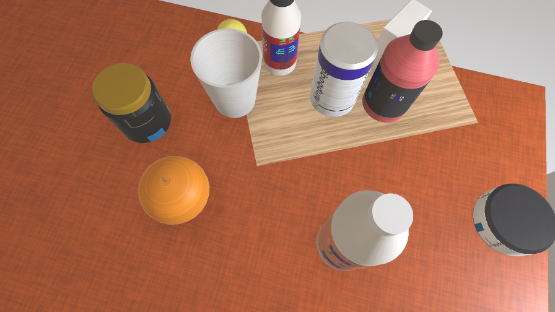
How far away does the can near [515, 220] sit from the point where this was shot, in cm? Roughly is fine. roughly 40 cm
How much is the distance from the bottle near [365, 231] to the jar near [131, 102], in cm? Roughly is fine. roughly 29 cm
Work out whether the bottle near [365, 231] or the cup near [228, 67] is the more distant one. the cup
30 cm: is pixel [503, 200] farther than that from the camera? yep
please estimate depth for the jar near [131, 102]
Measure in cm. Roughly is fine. roughly 39 cm
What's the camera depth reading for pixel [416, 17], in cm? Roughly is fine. roughly 45 cm
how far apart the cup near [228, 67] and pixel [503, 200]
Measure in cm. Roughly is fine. roughly 39 cm
